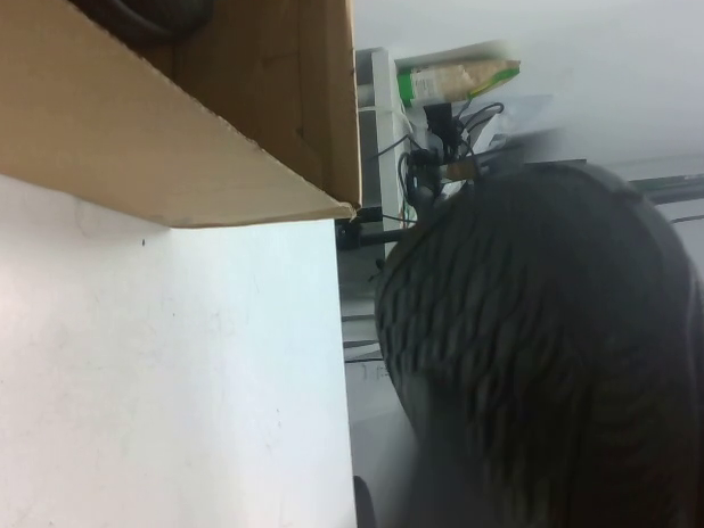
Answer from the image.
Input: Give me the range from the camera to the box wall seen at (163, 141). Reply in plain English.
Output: Looking through the camera, the box wall seen at (163, 141) is about 26 cm away.
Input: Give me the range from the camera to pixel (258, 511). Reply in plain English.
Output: Looking through the camera, pixel (258, 511) is about 54 cm away.
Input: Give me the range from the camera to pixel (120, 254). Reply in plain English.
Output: Looking through the camera, pixel (120, 254) is about 39 cm away.
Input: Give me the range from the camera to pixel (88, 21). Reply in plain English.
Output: Looking through the camera, pixel (88, 21) is about 17 cm away.
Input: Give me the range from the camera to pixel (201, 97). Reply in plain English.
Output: Looking through the camera, pixel (201, 97) is about 46 cm away.
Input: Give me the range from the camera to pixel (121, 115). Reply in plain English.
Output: Looking through the camera, pixel (121, 115) is about 23 cm away.
